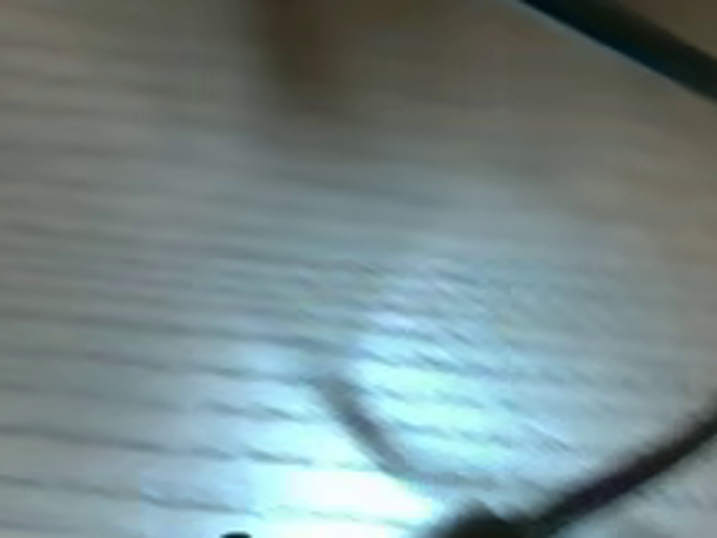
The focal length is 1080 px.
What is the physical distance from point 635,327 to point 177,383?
0.217 ft

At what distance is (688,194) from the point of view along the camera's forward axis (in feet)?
0.485

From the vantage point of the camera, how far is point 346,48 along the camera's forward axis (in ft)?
0.472

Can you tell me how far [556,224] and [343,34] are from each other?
39 millimetres

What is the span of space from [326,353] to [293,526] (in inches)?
1.10

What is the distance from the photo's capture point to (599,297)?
0.502 feet

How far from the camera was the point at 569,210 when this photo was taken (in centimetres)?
14.9

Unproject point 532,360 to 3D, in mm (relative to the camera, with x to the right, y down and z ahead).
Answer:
(26, 13, 156)

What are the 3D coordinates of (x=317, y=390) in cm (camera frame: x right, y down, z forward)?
(-0.5, 1.7, 15.9)

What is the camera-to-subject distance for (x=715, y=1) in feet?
0.458

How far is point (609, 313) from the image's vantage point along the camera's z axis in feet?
0.504

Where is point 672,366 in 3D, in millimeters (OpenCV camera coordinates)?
(47, 15, 156)

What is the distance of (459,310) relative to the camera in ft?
0.507

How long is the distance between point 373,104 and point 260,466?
2.20 inches

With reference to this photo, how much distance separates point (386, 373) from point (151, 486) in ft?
0.126

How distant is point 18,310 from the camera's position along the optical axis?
157 mm

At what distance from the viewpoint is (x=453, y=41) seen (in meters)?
0.143

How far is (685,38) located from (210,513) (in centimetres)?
9.7
